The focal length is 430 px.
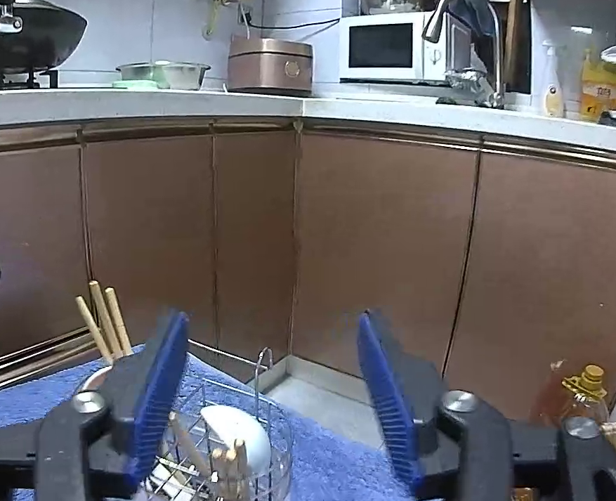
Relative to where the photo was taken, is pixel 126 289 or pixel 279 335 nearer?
pixel 126 289

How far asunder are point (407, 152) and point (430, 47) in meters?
0.594

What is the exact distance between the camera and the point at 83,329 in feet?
2.064

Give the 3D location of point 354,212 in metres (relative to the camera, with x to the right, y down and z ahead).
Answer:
(0.111, -0.089, 1.024)

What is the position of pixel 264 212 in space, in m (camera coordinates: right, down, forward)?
(-0.101, -0.087, 0.994)

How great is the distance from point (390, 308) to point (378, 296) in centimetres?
4.2

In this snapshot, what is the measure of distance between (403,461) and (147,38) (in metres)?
1.431

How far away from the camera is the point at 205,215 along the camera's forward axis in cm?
82.9

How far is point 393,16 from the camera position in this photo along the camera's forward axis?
4.339 ft

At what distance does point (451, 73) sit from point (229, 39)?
2.775 feet

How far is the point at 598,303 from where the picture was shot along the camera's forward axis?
2.497ft

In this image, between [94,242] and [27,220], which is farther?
[94,242]

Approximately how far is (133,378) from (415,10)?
1.607m

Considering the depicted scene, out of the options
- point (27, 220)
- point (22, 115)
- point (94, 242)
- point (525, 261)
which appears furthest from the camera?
point (525, 261)

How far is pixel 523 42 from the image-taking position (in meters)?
1.148

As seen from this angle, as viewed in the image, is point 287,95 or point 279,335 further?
point 287,95

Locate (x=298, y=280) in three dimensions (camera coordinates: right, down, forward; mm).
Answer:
(-24, 80, 1164)

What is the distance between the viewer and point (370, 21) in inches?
54.26

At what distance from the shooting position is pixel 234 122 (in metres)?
0.841

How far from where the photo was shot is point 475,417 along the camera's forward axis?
0.080 meters

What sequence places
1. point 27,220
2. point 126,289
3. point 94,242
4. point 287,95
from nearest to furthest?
point 27,220 → point 94,242 → point 126,289 → point 287,95

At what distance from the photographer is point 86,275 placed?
0.618m

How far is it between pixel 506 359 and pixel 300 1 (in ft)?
4.780
